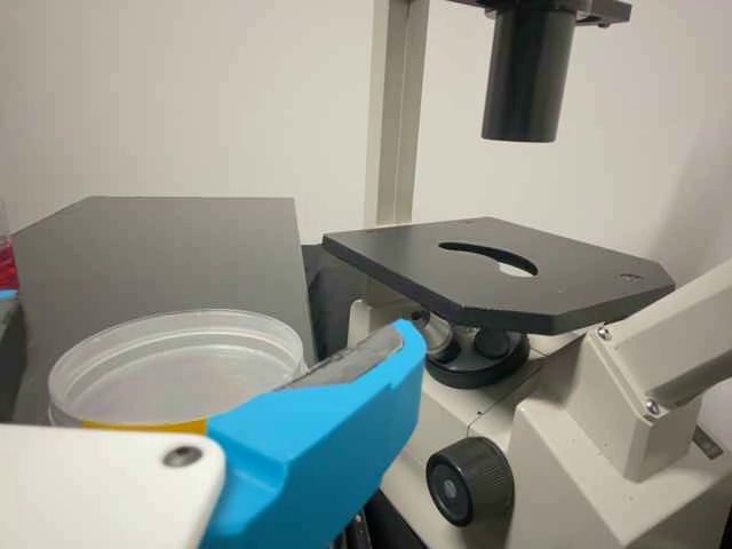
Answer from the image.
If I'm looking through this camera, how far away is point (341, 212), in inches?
38.3
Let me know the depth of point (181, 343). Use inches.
9.1
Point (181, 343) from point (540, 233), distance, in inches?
11.6
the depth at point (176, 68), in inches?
34.1
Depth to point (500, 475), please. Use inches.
10.9
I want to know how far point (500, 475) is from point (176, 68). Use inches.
33.5
